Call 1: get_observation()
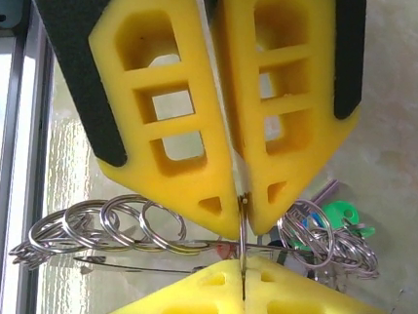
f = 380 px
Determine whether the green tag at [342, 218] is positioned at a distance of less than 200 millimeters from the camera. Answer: nope
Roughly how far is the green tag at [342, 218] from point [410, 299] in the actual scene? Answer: around 67 millimeters
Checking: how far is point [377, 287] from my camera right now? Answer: around 245 millimeters
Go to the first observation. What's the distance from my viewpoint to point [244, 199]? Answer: around 93 millimeters
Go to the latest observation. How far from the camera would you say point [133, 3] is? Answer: around 64 millimeters
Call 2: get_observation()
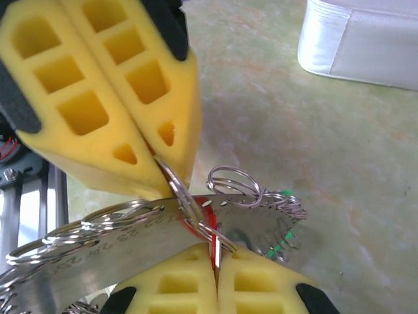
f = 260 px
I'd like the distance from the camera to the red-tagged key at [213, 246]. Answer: around 85 millimeters
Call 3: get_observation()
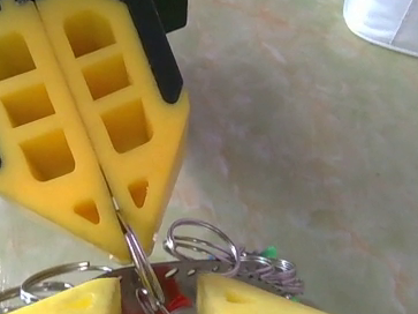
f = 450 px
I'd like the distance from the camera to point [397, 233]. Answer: around 308 millimeters
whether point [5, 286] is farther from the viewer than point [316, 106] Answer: nope
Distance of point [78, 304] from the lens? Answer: around 80 millimeters
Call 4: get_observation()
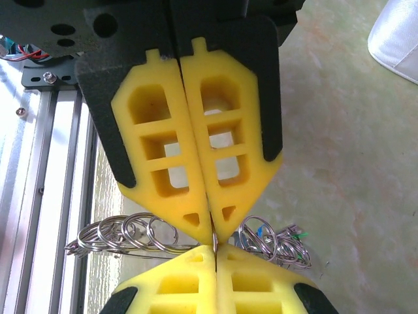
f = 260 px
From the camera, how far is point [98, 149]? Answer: around 278 millimeters
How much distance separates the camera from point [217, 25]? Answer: around 63 millimeters
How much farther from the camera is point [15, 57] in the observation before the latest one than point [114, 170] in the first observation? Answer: 20 millimeters
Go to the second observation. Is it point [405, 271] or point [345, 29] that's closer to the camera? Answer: point [405, 271]
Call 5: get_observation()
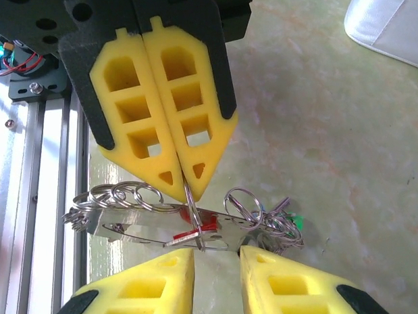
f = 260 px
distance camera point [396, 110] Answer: around 304 millimeters
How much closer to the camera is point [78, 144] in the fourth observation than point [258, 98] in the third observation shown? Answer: 83 millimeters
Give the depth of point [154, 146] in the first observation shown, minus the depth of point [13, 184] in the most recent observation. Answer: -197 millimeters
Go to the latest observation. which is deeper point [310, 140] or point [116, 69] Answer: point [310, 140]
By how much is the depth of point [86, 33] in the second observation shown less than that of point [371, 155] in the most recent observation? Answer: 215 millimeters
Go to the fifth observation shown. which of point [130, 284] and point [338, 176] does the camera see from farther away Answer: point [338, 176]
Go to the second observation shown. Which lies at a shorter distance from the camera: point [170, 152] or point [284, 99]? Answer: point [170, 152]
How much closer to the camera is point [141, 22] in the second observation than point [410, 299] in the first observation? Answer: 171 millimeters
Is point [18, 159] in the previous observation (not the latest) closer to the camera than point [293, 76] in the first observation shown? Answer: nope
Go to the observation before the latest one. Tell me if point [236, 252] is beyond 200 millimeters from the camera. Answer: nope
